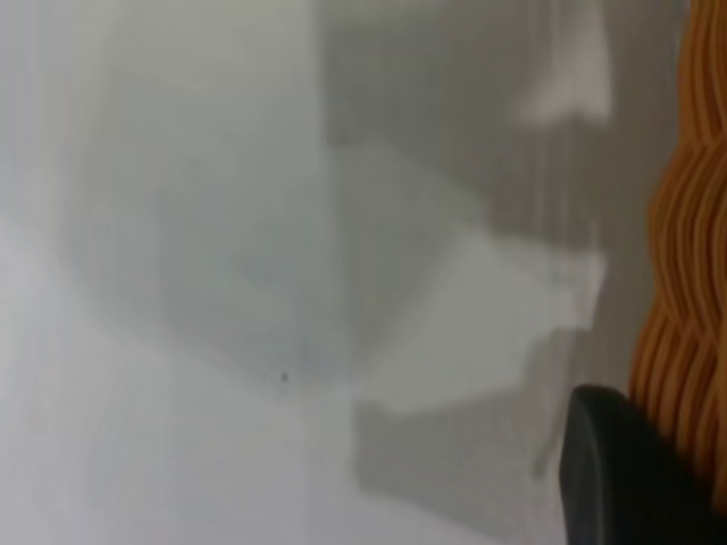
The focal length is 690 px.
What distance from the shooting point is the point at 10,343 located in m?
0.21

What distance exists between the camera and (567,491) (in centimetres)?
13.1

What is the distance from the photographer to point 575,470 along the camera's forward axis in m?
0.12

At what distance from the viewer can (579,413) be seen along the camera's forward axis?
125 millimetres

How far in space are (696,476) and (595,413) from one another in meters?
0.02

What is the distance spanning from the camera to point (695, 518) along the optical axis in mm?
89

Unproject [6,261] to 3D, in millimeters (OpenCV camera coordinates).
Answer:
(-107, -6, 207)

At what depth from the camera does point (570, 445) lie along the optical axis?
0.13m

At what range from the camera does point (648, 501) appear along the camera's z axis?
91mm

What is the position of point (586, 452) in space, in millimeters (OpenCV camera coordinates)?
(36, 29, 117)

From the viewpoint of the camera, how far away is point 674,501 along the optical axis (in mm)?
92

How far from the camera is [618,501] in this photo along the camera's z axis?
0.303ft

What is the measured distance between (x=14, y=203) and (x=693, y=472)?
7.44 inches

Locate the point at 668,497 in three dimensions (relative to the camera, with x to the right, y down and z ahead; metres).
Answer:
(0.039, 0.029, 0.093)
